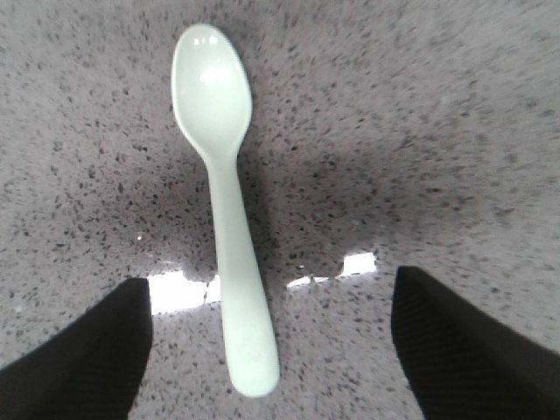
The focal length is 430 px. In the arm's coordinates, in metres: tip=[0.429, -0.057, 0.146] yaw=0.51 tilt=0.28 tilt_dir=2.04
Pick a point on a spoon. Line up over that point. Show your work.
Spoon: at (229, 219)
Spot straight below the gripper: (263, 239)
Offset right in the image ≈ -0.015 m
Offset up in the image ≈ 0.011 m
Image right, in the arm's axes = (cos(yaw), sin(yaw)) = (cos(0.51), sin(0.51)) = (0.873, 0.488)
Image up, in the arm's axes = (-sin(yaw), cos(yaw)) = (-0.488, 0.873)
Move = offset right × image right + offset up × image up = -0.015 × (0.873, 0.488) + 0.011 × (-0.488, 0.873) = (-0.018, 0.002) m
Target = tip + move = (0.429, -0.057) + (-0.018, 0.002) = (0.411, -0.055) m
Length of the move = √((-0.018)² + 0.002²) = 0.018 m
Lined up before the move (within 0.02 m)? 0.018 < 0.02, so yes
